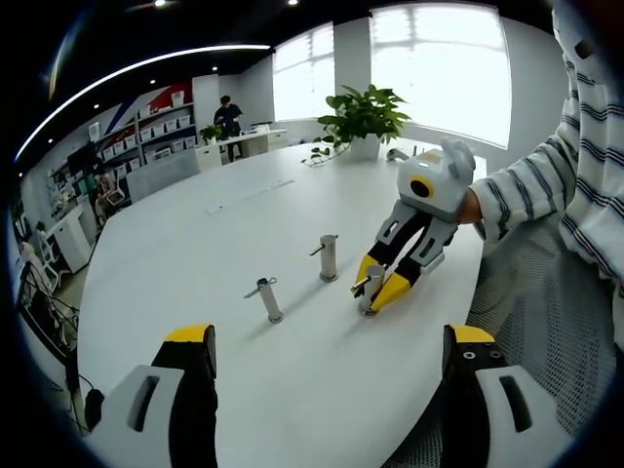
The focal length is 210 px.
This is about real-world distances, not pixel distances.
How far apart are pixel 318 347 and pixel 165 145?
5348 millimetres

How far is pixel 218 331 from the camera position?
0.212 meters

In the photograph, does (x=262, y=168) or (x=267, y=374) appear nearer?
(x=267, y=374)

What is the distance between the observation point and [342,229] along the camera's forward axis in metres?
0.397

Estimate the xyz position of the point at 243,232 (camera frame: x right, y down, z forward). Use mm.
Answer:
(-169, -12, 400)

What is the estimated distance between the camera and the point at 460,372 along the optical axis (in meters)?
0.060

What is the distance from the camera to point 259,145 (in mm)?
3138

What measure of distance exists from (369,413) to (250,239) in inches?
13.55

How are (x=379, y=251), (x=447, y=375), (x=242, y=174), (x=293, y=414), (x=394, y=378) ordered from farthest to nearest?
1. (x=242, y=174)
2. (x=379, y=251)
3. (x=394, y=378)
4. (x=293, y=414)
5. (x=447, y=375)

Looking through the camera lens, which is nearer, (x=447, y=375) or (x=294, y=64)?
(x=447, y=375)

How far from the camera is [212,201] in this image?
555 mm

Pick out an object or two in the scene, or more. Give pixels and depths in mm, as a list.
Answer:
- potted plant (363, 116): 743 mm
- pins (268, 300): 208 mm

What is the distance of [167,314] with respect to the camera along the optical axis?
0.222 m

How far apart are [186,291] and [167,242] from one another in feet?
0.670

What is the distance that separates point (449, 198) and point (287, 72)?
4.246 meters

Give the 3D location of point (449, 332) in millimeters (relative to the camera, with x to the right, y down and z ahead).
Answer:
(70, 53, 93)

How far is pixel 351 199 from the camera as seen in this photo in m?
0.516

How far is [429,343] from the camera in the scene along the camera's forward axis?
0.192 m
